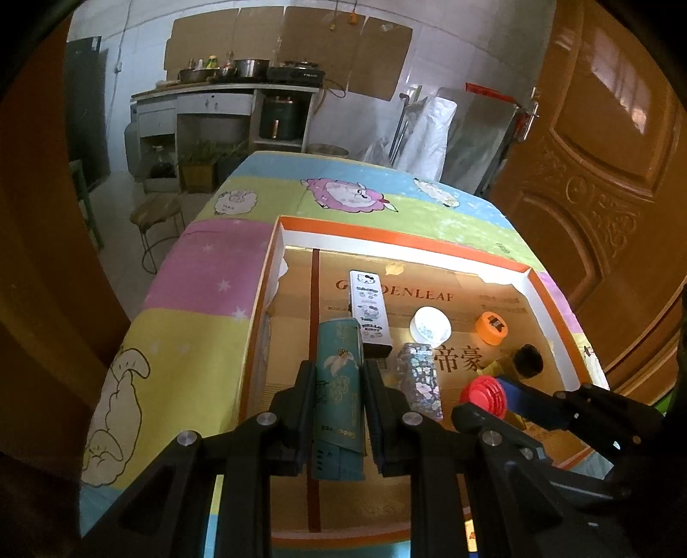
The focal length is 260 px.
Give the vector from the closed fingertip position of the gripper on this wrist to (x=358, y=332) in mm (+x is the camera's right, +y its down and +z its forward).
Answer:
(10, -18, 7)

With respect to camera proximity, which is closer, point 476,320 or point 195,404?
point 195,404

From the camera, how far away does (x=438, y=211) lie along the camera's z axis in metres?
0.375

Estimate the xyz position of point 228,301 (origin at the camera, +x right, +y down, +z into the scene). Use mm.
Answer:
(-82, 1, 181)

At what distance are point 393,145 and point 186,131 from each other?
1412 mm

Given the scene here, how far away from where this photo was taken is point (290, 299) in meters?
0.192

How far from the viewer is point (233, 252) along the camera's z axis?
218mm

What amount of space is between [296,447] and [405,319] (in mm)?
148

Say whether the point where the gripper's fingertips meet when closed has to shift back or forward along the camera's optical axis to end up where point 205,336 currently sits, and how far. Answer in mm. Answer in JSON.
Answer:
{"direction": "forward", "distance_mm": 27}

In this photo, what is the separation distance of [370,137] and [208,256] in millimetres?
1887

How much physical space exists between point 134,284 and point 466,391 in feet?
4.111

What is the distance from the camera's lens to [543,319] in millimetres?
236

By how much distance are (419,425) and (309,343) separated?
0.106m

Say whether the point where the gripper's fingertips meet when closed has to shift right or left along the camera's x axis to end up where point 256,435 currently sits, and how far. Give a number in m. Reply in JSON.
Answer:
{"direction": "left", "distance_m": 0.025}

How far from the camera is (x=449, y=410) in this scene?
155mm

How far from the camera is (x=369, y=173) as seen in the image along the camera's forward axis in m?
0.428

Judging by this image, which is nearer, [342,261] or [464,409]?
[464,409]

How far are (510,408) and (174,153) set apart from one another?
195.1 centimetres

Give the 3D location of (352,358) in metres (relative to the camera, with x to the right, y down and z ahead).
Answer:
(0.006, 0.027, 0.122)

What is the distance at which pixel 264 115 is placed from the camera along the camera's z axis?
3.996ft

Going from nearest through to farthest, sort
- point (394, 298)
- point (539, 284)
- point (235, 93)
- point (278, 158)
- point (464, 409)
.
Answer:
point (464, 409), point (394, 298), point (539, 284), point (278, 158), point (235, 93)

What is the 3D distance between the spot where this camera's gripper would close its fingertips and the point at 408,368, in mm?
45

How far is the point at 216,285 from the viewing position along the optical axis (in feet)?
0.620

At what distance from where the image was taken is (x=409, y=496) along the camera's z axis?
0.115 meters

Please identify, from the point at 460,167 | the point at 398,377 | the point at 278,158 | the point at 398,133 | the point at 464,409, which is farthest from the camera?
the point at 398,133

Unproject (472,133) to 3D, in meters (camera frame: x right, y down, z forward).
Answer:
(0.736, -0.929, 1.121)

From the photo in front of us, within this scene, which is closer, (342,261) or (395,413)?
(395,413)
